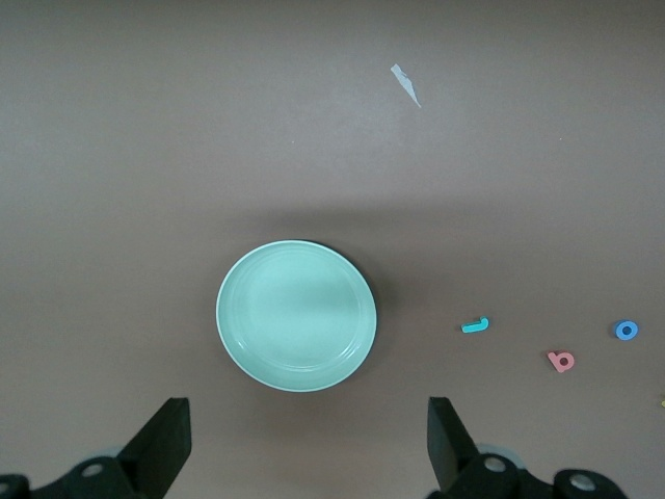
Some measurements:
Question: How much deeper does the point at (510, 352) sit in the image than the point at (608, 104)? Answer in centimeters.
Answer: The point at (510, 352) is farther from the camera than the point at (608, 104) by 7.1 centimetres.

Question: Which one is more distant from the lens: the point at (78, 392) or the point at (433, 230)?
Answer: Out of the point at (78, 392) and the point at (433, 230), the one further from the camera is the point at (78, 392).

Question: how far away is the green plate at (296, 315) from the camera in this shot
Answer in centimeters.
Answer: The camera sees the green plate at (296, 315) at a depth of 51.6 centimetres.

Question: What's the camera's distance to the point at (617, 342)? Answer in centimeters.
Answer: The depth at the point at (617, 342) is 50.2 centimetres.

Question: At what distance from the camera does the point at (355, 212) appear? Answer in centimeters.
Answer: The distance from the camera to the point at (355, 212) is 48.9 centimetres.

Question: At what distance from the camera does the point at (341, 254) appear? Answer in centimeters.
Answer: Looking through the camera, the point at (341, 254) is about 50.1 centimetres away.

